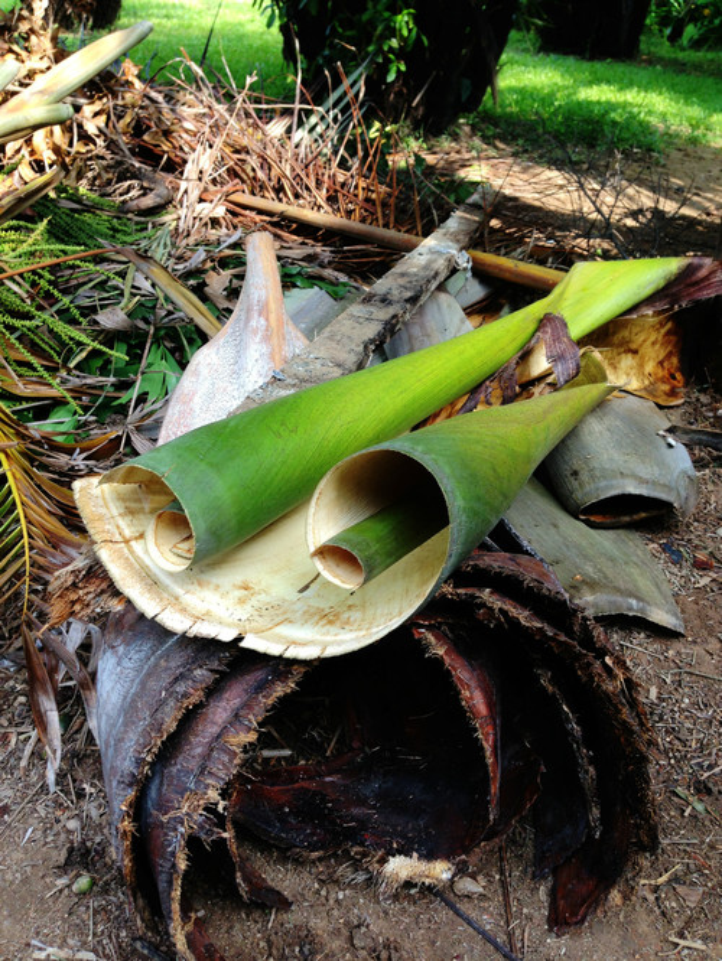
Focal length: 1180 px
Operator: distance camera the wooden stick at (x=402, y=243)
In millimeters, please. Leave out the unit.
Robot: 1670
